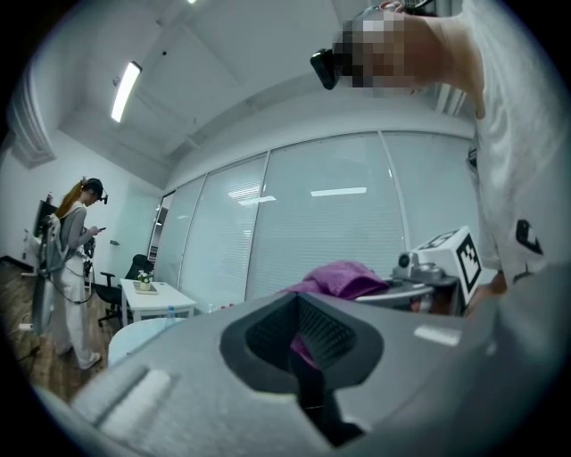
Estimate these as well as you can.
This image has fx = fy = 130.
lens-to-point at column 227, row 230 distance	1.29 meters
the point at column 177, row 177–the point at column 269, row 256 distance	3.19 meters
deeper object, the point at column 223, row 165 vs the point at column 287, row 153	The point at column 223, row 165
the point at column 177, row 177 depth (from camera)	2.47 meters
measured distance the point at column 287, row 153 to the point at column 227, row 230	1.01 meters
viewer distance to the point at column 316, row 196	1.03 meters
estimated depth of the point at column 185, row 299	1.08 meters
